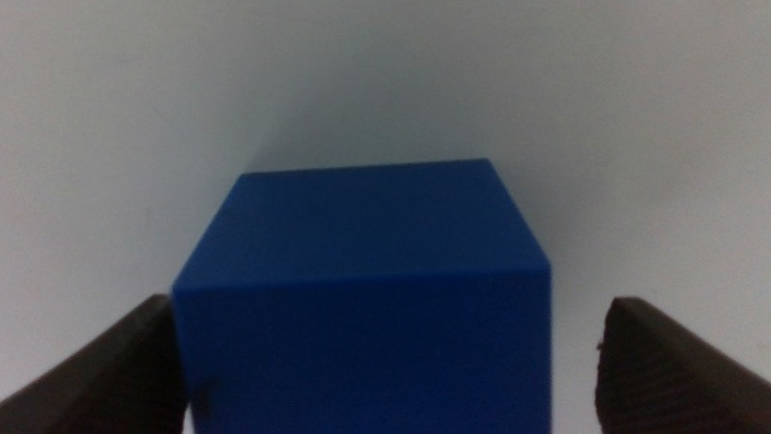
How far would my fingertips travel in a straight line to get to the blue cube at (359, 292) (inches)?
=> Approximately 1.2 in
